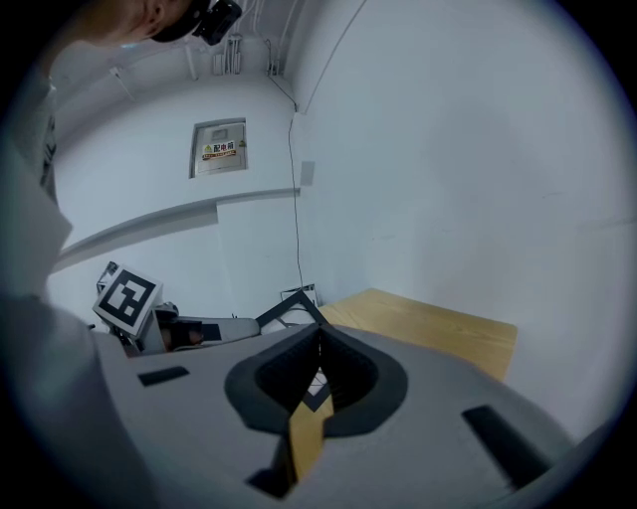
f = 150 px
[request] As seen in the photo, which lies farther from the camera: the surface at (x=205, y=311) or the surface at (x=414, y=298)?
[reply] the surface at (x=205, y=311)
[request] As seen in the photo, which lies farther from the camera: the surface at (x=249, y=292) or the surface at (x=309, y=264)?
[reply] the surface at (x=309, y=264)
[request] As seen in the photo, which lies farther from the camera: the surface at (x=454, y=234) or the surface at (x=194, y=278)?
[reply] the surface at (x=194, y=278)
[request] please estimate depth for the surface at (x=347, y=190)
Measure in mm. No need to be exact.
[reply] approximately 740 millimeters
